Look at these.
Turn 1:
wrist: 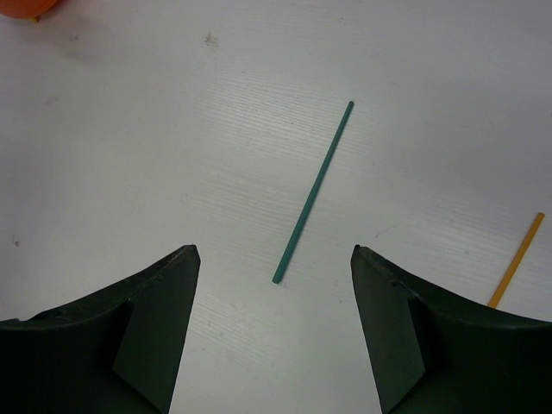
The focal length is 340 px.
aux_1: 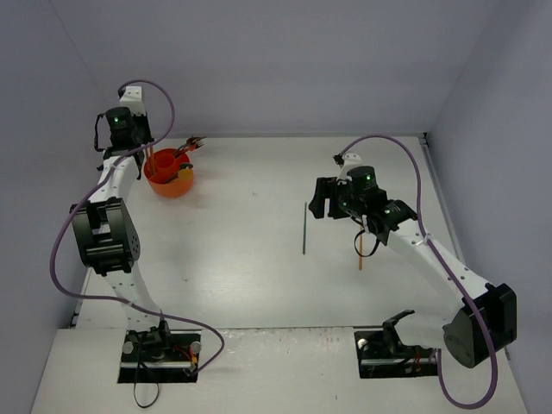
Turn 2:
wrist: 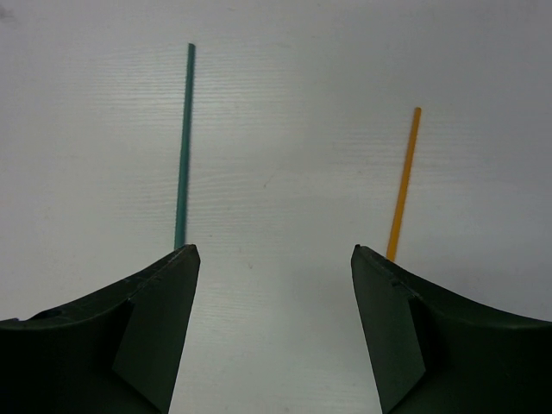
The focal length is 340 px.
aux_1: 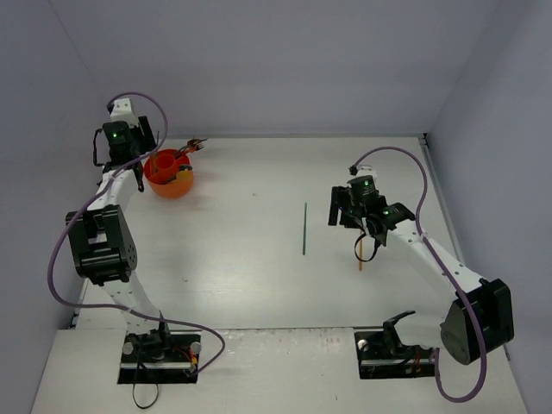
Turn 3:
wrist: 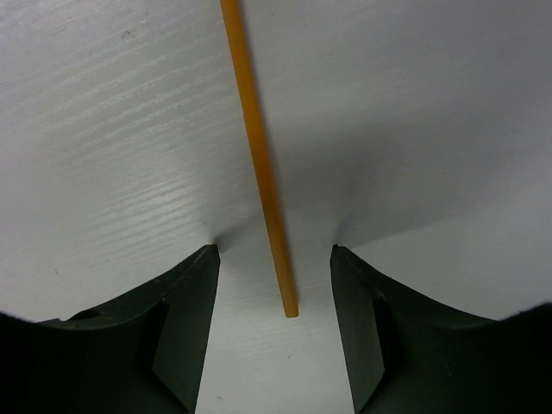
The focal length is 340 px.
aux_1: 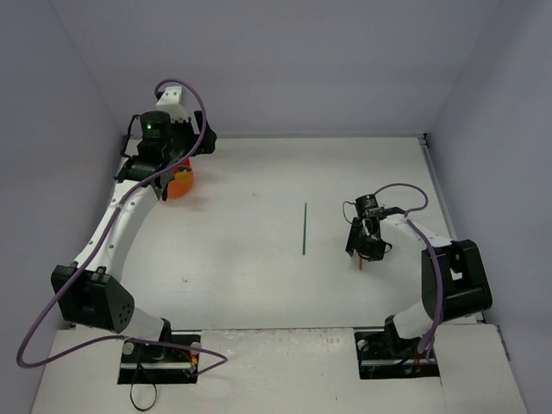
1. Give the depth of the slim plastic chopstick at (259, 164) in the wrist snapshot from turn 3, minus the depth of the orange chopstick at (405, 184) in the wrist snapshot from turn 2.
-131 millimetres
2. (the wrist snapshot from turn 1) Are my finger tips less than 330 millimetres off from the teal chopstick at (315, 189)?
Yes
